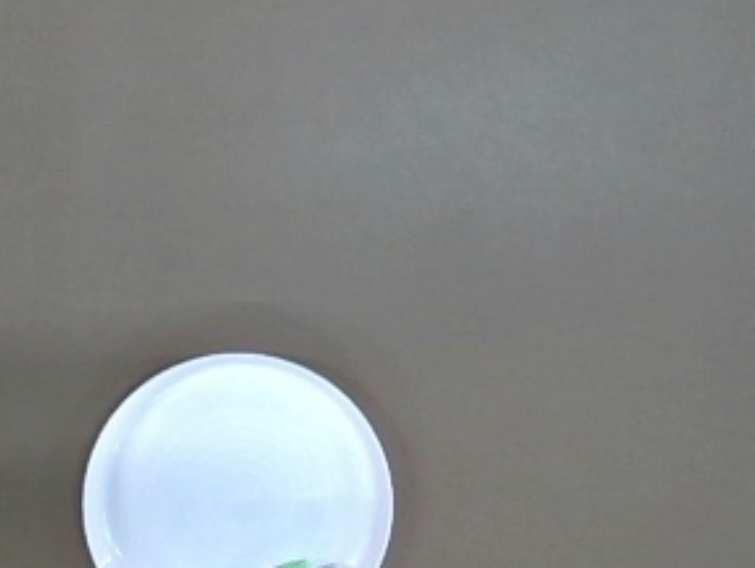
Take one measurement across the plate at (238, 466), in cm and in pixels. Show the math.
Real size ~ 18.4 cm
Edges: (85, 505), (392, 505)
Size in the image = 392 - 85 = 307 px
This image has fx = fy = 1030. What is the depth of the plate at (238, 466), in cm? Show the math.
Distance = focal length * real size / size in the image = 1030 * 18.4 / 307 = 61.7 cm
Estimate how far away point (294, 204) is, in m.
0.615
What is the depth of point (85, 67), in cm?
60.5
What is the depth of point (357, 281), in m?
0.620
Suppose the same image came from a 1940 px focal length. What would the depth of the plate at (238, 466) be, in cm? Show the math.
Distance = focal length * real size / size in the image = 1940 * 18.4 / 307 = 116.3 cm
